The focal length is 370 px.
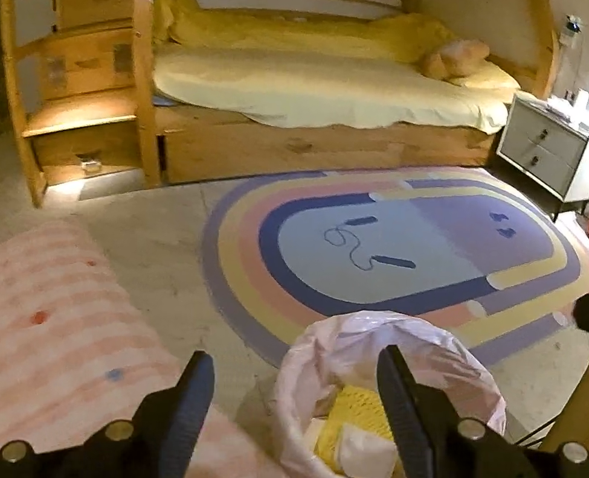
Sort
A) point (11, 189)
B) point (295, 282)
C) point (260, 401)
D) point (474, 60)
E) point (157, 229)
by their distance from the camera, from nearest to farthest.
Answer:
point (260, 401)
point (295, 282)
point (157, 229)
point (11, 189)
point (474, 60)

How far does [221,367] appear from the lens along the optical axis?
0.687m

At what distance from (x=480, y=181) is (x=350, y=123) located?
69.3cm

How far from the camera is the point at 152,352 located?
0.805 ft

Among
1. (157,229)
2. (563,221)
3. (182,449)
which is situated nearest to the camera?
(182,449)

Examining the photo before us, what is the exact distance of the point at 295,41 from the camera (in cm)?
192.7

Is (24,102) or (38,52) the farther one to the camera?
(24,102)

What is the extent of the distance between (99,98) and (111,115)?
238 mm

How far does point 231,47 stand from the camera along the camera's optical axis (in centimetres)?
175.9

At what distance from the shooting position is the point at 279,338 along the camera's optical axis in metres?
0.762

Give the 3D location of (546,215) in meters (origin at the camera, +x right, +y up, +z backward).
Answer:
(1.108, 0.128, -1.369)

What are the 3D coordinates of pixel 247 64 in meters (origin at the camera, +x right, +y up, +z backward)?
(-0.171, 0.644, -1.258)

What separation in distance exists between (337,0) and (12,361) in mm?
2785

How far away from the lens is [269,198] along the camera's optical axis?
1208mm

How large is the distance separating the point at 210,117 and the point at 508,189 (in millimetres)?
1315

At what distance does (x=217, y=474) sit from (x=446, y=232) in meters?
1.135

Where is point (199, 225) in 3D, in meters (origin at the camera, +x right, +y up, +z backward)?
(-0.275, 0.042, -1.059)

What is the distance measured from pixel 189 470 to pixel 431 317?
2.567 feet

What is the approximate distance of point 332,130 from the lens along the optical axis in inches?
51.09

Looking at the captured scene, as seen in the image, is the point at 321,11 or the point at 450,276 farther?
the point at 321,11

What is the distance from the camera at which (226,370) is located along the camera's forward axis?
2.238 ft

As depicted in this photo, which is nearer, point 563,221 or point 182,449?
point 182,449

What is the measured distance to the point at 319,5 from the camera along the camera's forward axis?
2.255 m
